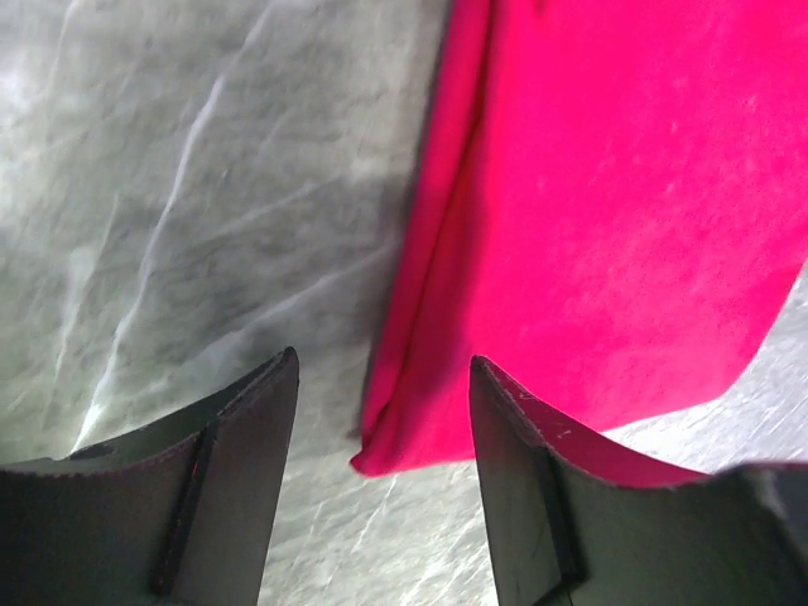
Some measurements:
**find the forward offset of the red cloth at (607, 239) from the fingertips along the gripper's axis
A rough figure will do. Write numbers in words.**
Five centimetres.

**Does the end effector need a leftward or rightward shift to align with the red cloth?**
Right.

